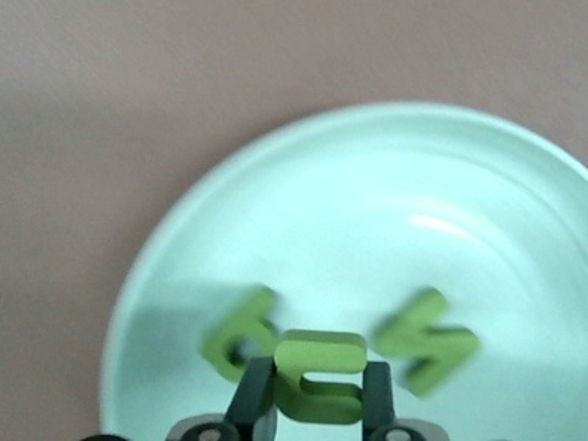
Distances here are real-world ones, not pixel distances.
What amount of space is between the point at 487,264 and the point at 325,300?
0.202 ft

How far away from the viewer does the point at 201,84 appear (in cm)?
20.6

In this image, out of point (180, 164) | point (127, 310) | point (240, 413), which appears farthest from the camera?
point (180, 164)

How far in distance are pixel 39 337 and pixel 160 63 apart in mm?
107

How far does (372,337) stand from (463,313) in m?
0.035

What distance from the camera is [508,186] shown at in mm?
199

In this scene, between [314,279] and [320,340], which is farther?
[314,279]

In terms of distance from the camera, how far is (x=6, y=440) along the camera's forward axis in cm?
22.3

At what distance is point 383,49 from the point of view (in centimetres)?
20.5

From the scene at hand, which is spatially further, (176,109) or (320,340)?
(176,109)

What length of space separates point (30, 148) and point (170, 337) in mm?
81

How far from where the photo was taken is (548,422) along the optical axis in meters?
0.218

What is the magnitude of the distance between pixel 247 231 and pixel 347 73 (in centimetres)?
6.7

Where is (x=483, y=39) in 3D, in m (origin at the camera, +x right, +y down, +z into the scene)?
(0.070, -0.067, 0.205)

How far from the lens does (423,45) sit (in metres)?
0.205

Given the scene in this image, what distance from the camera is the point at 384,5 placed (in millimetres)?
202

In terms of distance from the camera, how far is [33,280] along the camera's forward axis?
0.704ft

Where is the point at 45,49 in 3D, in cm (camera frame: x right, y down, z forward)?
(-8.4, -5.8, 20.3)

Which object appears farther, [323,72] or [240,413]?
[323,72]

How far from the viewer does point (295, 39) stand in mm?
204

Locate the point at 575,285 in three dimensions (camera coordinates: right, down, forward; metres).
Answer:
(0.105, 0.024, 0.207)

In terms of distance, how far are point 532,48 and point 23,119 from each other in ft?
0.604

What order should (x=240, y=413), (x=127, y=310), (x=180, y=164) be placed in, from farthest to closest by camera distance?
(x=180, y=164) > (x=127, y=310) > (x=240, y=413)
